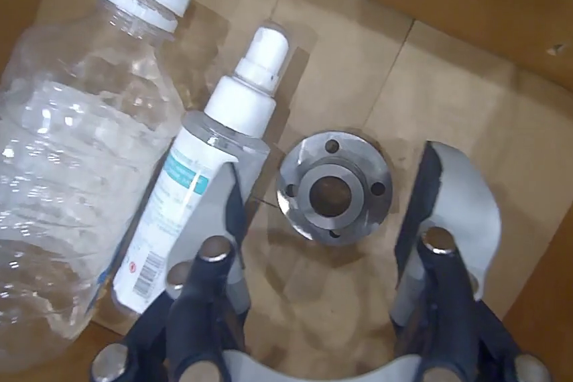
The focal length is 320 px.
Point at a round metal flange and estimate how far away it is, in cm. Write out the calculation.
Position in the image: (336, 193)
Edge pixels: (277, 188), (392, 188)
Size in pixels = 392 - 277 = 115 px
Real size: about 5.4 cm
Depth = focal length * real size / size in pixels = 320 * 5.4 / 115 = 15.0 cm
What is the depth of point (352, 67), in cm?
14.9
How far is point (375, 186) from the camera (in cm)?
15.2
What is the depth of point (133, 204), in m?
0.134
